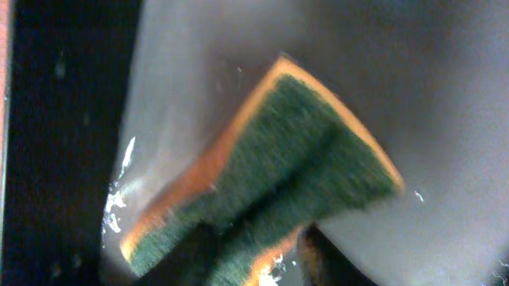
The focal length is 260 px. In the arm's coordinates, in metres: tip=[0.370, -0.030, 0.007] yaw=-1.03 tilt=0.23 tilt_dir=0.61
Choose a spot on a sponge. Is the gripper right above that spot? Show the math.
Sponge: pixel (296, 166)
Going straight down, the gripper lands at: (255, 218)
Error right in the picture ≈ 0.016 m
Error up in the picture ≈ 0.023 m
Picture right, in the arm's axes = (cos(yaw), sin(yaw)) = (cos(-1.03), sin(-1.03)) = (0.515, -0.857)
Picture up, in the arm's axes = (-sin(yaw), cos(yaw)) = (0.857, 0.515)
Move = error right · picture right + error up · picture up = 0.016 · (0.515, -0.857) + 0.023 · (0.857, 0.515) = (0.028, -0.002) m
New position = tip + move = (0.370, -0.030) + (0.028, -0.002) = (0.398, -0.032) m
Length of the move = √(0.028² + (-0.002)²) = 0.028 m
Lined up (within 0.02 m)? 0.028 ≥ 0.02, so no
